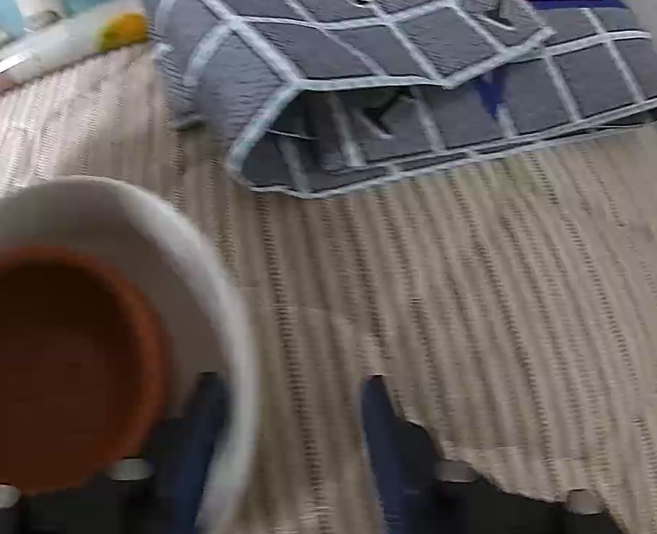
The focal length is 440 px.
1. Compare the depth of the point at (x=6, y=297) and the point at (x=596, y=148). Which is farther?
the point at (x=596, y=148)
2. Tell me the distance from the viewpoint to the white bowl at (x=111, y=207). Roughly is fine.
4 inches
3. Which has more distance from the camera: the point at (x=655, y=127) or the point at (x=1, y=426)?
the point at (x=655, y=127)
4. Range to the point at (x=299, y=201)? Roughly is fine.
7 inches
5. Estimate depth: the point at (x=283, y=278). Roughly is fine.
6 inches
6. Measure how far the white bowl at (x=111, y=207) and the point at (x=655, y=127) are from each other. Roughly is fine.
11 inches
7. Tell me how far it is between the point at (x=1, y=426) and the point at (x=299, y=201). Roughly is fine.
5 inches
